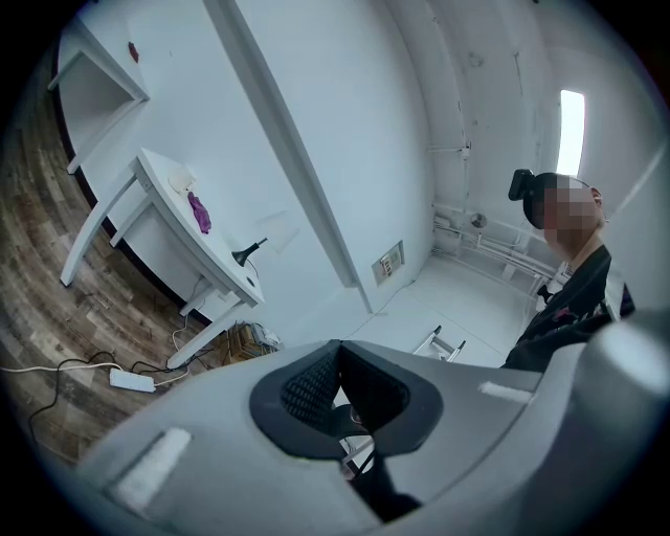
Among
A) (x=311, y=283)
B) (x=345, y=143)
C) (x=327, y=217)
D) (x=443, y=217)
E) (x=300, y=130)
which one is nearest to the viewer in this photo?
(x=300, y=130)

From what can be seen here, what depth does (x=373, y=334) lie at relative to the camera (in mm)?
2022

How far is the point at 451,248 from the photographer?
2.197 m

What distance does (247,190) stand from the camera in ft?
3.063

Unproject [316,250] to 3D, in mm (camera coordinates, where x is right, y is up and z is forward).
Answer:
(-182, 124, 1433)

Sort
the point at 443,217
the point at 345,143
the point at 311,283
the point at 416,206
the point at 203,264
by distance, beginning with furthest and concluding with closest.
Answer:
the point at 443,217, the point at 416,206, the point at 311,283, the point at 345,143, the point at 203,264

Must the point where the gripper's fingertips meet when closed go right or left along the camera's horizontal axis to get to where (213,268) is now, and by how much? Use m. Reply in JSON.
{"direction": "left", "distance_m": 0.493}

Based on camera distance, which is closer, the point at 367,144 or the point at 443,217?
the point at 367,144

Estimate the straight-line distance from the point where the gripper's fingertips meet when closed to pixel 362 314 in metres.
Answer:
2.198

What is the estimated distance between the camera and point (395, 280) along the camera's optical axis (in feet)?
7.121

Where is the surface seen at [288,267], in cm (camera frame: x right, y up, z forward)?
(-41.9, -2.7, 134.4)

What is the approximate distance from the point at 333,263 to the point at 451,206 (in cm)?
175.8

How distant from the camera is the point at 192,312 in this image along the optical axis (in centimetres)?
99.5

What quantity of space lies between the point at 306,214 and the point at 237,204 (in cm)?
52.2

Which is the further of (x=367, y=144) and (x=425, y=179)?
(x=425, y=179)

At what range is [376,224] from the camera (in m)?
1.523

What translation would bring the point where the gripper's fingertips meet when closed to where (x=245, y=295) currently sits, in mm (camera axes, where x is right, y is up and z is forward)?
(-421, -89, 546)

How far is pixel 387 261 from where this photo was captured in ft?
6.336

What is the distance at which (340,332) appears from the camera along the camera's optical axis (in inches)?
81.02

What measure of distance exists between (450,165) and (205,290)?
2.783m

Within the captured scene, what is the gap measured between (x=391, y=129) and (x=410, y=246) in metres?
1.448

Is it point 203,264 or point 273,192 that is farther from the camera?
point 273,192

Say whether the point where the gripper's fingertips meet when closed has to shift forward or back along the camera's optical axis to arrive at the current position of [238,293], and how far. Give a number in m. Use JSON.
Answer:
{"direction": "forward", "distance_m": 0.527}

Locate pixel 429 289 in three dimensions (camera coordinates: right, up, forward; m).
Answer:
(1.432, -0.388, 2.229)

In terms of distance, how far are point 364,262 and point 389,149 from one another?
113.8cm

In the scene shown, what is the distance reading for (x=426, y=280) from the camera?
235.3 centimetres

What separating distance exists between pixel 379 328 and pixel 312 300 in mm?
1055
